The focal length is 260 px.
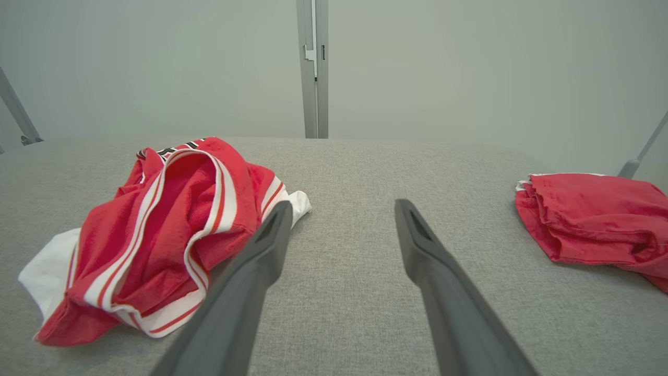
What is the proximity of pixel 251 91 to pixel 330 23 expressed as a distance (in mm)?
259

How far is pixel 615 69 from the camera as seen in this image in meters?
0.594

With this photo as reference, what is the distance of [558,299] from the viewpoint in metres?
0.210

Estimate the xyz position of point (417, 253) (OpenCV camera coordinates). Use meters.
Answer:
(0.028, 0.022, 0.084)

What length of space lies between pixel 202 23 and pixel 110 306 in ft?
2.161

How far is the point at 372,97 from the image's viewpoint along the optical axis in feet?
2.202

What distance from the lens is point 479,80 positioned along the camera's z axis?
62.9 cm

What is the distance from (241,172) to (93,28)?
0.735 meters

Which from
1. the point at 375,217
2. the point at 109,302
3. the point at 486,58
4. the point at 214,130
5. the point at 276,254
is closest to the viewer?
the point at 276,254

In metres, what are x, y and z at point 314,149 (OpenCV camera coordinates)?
(-0.028, -0.060, 0.412)

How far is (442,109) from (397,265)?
1.877 ft

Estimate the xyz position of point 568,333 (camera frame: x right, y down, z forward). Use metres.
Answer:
(0.183, 0.114, 0.188)

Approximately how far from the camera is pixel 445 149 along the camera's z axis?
1.406 ft

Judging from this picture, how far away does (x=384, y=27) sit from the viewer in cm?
58.0

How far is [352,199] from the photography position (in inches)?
12.02

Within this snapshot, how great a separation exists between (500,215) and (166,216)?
0.334 meters

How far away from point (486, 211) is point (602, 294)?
0.403ft

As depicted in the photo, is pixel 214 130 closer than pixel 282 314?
No

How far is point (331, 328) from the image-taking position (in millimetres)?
190

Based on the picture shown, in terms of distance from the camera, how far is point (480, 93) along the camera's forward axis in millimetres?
648

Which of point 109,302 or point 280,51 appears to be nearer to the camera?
point 109,302

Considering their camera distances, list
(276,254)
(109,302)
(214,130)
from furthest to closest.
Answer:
(214,130), (109,302), (276,254)

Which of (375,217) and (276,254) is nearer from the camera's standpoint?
(276,254)
